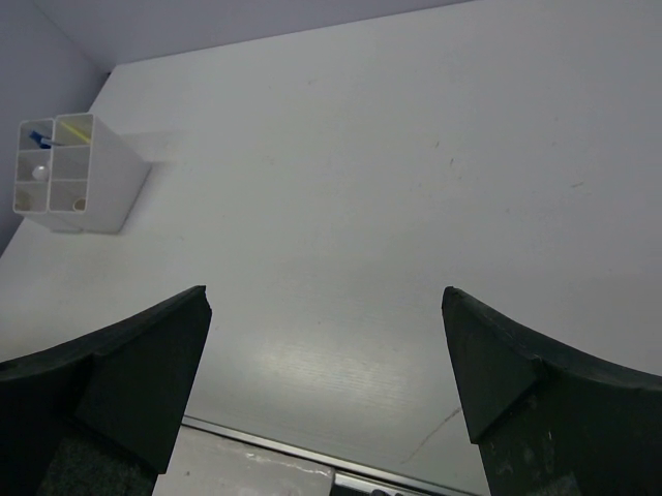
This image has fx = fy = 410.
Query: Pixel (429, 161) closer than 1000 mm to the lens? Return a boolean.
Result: True
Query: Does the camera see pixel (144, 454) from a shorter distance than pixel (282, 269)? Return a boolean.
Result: True
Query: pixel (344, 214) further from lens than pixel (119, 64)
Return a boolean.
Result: False
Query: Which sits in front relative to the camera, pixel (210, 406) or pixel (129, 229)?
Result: pixel (210, 406)
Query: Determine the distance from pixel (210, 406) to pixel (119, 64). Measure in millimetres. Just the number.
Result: 881
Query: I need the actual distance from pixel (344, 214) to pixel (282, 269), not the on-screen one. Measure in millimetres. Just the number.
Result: 111
